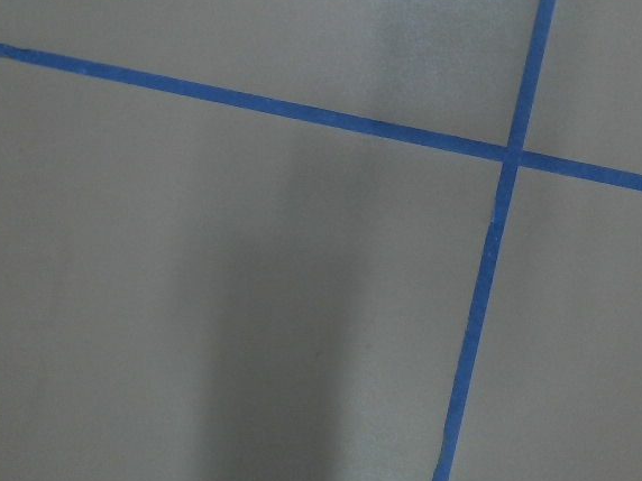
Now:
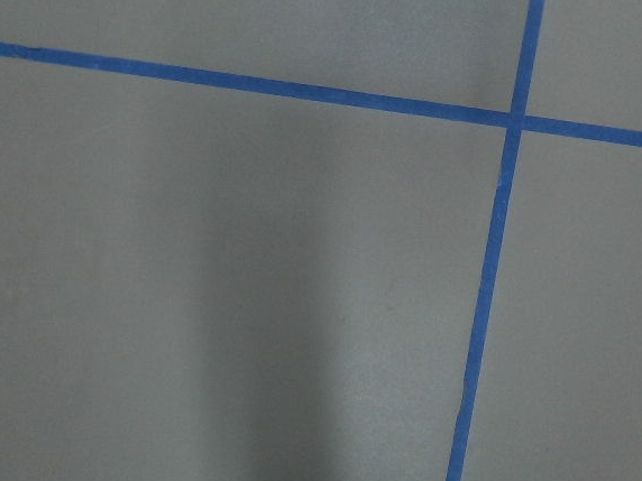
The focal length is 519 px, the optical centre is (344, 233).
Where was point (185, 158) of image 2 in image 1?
[164, 172]
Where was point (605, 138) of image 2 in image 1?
[605, 180]
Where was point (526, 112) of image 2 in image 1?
[524, 147]
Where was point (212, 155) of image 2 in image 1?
[192, 170]
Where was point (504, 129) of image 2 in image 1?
[500, 163]
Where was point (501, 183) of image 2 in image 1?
[494, 219]
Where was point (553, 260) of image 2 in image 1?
[546, 305]
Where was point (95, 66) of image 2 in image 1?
[80, 72]
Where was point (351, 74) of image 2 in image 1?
[344, 97]
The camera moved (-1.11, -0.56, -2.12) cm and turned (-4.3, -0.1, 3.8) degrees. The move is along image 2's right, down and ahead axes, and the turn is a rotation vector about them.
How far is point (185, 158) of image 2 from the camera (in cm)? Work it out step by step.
Match in image 1: (164, 172)
Lens distortion: small
Corrected for the turn = (164, 172) rotated by (4.3, 0.1, -3.8) degrees = (158, 144)
Shift in x = 158 − 185 = -27 px
Pixels from centre = 158 − 344 = -186 px
Depth = (focal length × move right − pixels from centre × move ahead) / shift = (519 × (-1.11) − (-186) × (-2.12)) / (-27) = (-576.09 − 394.32) / (-27) = -970.41 / (-27) = 35.9 cm
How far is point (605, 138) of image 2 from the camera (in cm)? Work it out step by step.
Match in image 1: (605, 180)
Lens distortion: small
Corrected for the turn = (605, 180) rotated by (4.3, 0.1, -3.8) degrees = (604, 123)
Shift in y = 123 − 138 = -15 px
Pixels from centre = 123 − 233 = -110 px
Depth = (focal length × move down − pixels from centre × move ahead) / shift = (519 × (-0.56) − (-110) × (-2.12)) / (-15) = (-290.64 − 233.2) / (-15) = -523.84 / (-15) = 34.9 cm
